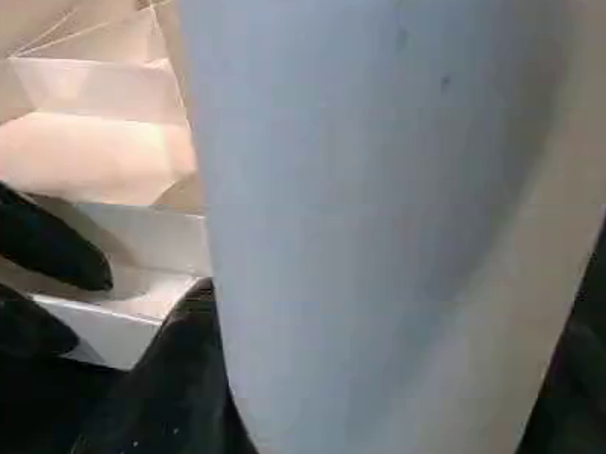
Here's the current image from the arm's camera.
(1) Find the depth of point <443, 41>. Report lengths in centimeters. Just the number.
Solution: 4.3
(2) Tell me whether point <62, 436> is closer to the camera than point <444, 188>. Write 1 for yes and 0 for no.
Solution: 0
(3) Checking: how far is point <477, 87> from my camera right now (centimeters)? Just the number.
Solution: 4.5
